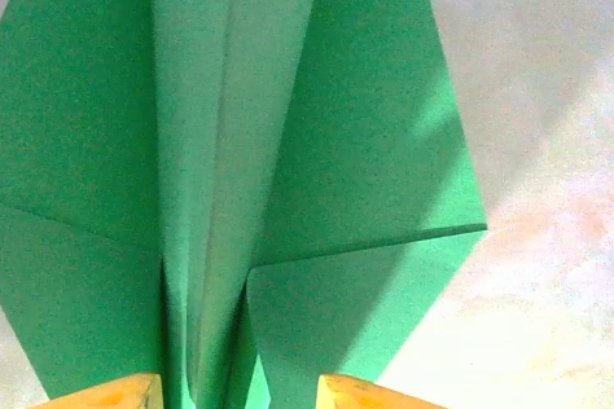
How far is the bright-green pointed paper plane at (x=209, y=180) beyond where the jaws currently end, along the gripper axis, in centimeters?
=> 1.2 centimeters
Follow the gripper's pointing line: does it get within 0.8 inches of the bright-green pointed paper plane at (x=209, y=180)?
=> nope
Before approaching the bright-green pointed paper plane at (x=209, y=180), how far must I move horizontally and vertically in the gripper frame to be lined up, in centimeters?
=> left by 0.6 centimeters and up by 3.3 centimeters
